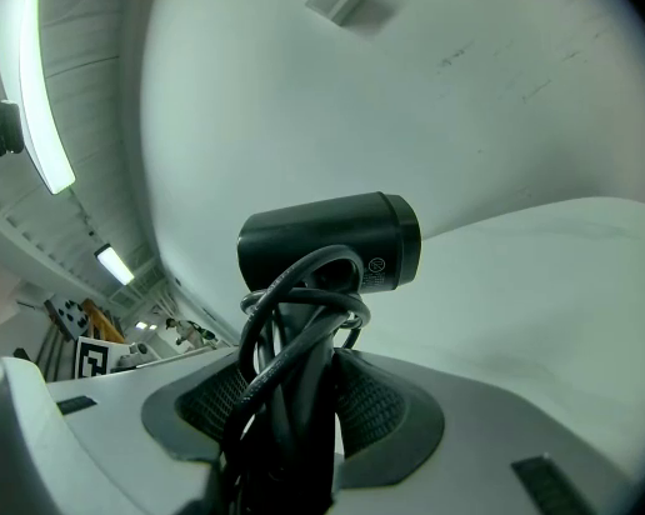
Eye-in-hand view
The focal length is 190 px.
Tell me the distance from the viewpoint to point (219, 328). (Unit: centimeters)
332.4
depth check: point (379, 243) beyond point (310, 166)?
no
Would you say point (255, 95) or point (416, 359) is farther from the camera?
point (255, 95)
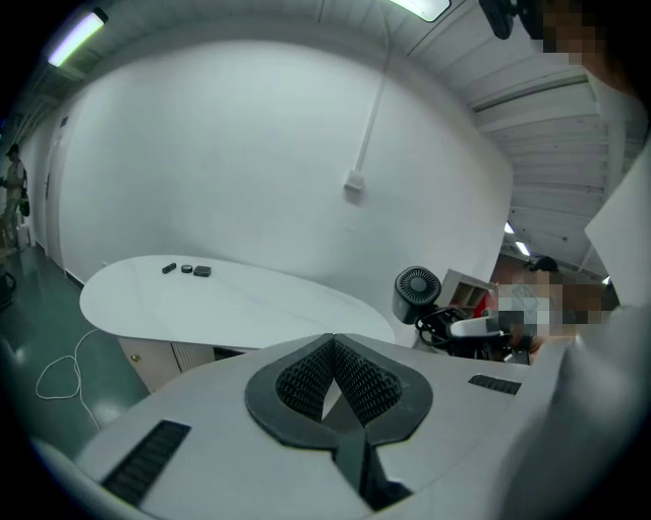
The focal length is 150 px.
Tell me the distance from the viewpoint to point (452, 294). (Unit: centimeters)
101.2
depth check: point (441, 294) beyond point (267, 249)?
yes
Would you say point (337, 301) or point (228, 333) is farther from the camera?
point (337, 301)
